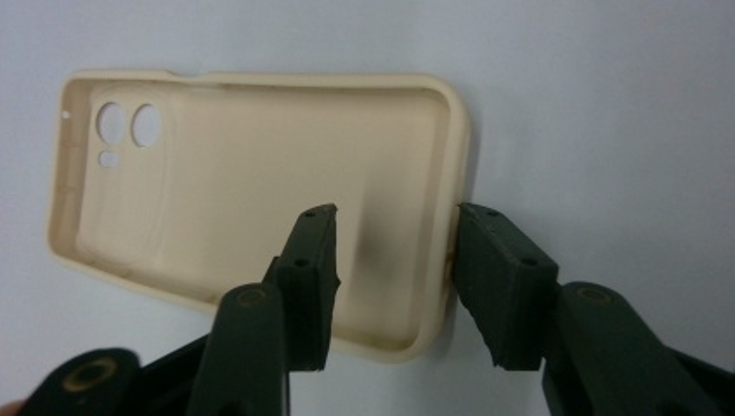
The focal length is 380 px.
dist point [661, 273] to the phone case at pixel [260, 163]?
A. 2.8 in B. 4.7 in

B.

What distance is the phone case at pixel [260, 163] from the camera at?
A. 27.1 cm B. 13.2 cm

B.

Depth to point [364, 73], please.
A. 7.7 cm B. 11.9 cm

B.

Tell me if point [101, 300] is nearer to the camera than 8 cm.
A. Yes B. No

B.

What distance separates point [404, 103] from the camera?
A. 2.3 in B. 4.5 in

B.

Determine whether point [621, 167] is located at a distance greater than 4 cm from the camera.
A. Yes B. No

A.

